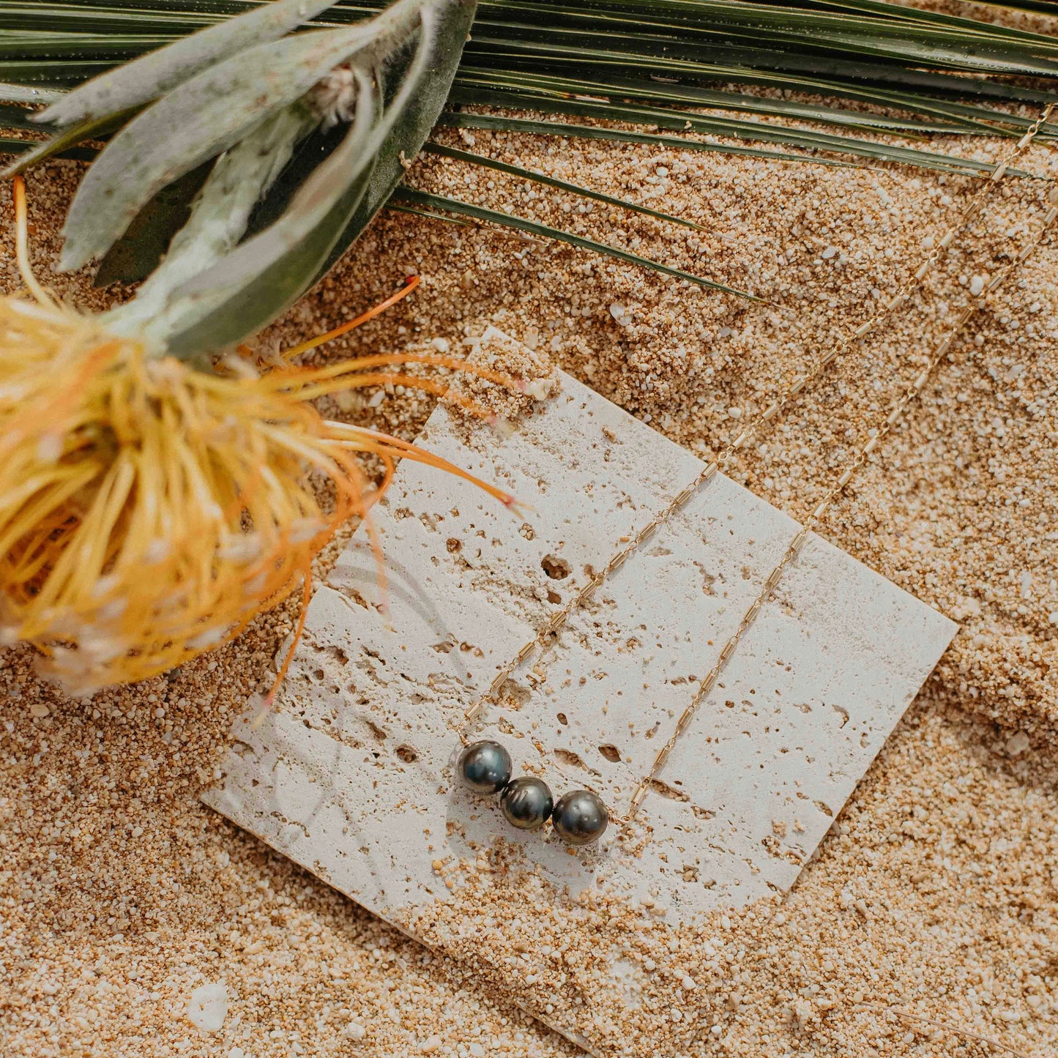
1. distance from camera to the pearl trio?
23.8 centimetres.
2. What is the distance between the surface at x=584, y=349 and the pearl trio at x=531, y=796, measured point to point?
8.3 centimetres.
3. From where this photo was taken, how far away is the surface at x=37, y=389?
19.2 centimetres.
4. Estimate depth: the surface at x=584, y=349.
25.1 centimetres.
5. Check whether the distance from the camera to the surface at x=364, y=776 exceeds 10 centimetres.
Yes.
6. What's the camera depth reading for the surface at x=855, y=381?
25.3 centimetres.
